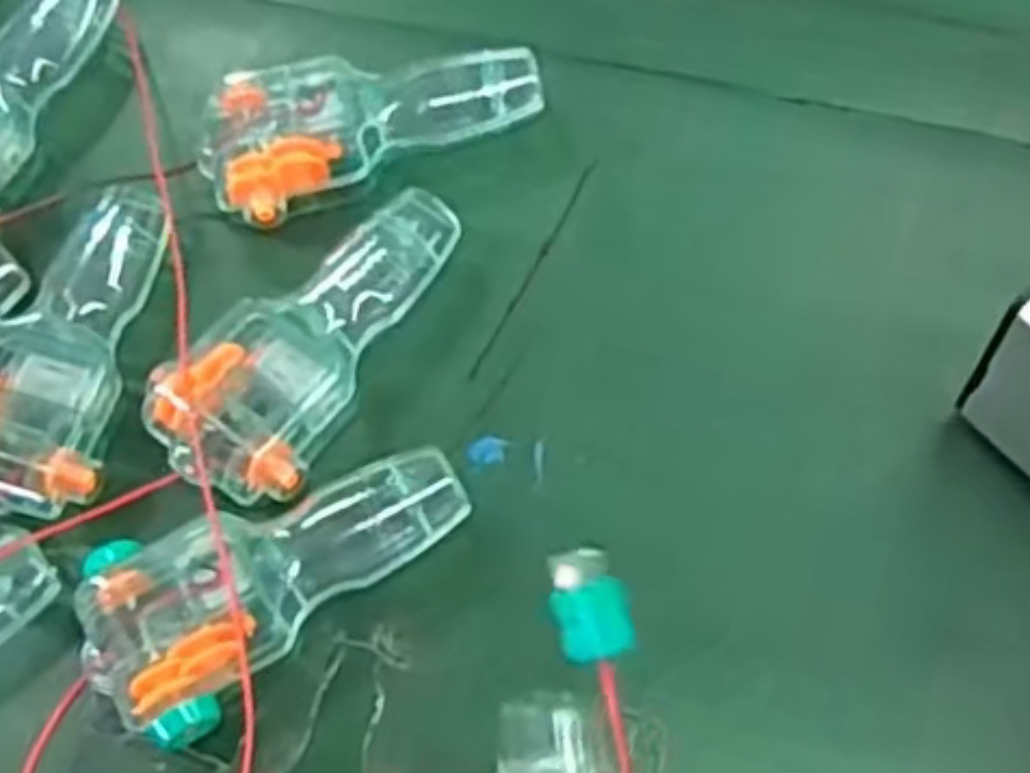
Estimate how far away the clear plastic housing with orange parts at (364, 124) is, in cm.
46.4
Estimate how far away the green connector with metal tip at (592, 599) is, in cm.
30.1
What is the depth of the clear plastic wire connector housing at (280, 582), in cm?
39.8
